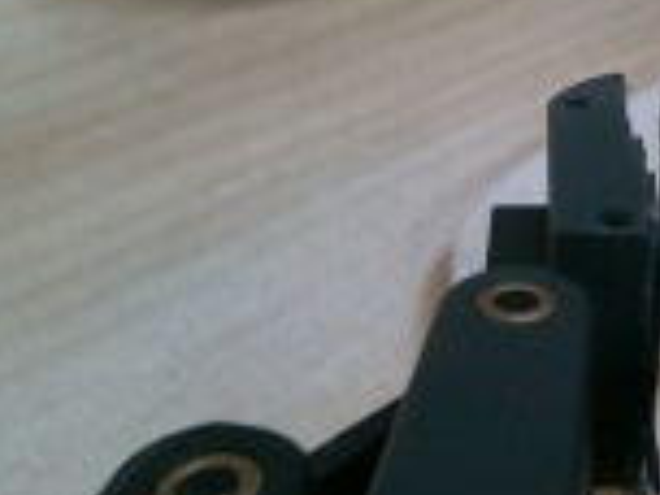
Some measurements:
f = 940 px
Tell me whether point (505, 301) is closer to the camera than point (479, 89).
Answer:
Yes
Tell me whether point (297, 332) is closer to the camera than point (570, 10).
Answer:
Yes
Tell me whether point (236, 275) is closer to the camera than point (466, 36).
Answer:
Yes
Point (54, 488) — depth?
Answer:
Roughly 11.6 cm
